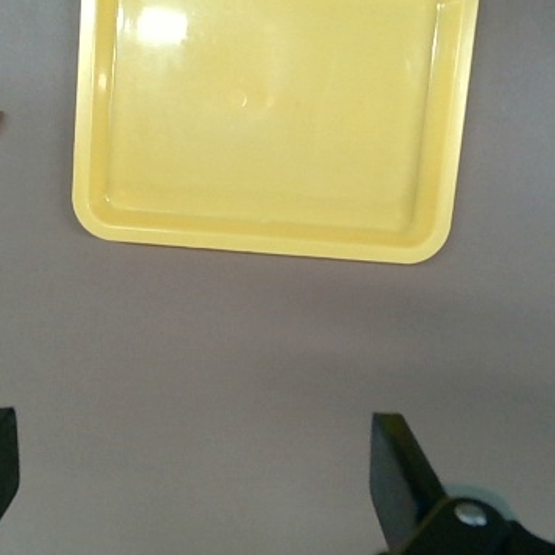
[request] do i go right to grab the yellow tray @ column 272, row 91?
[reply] Yes.
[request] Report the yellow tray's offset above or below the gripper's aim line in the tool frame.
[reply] Up by 0.118 m.
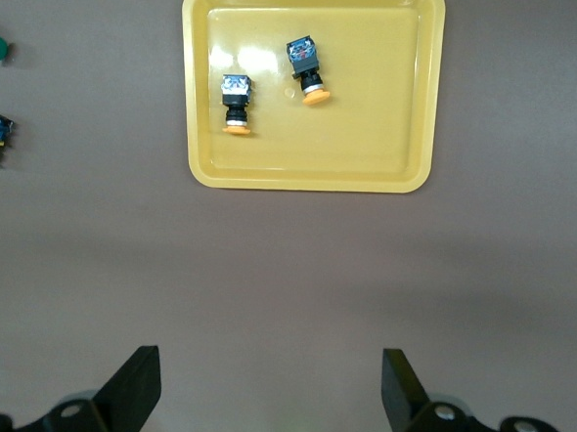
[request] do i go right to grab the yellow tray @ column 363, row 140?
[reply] Yes.
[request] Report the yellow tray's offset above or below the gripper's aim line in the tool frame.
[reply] Up by 0.128 m.
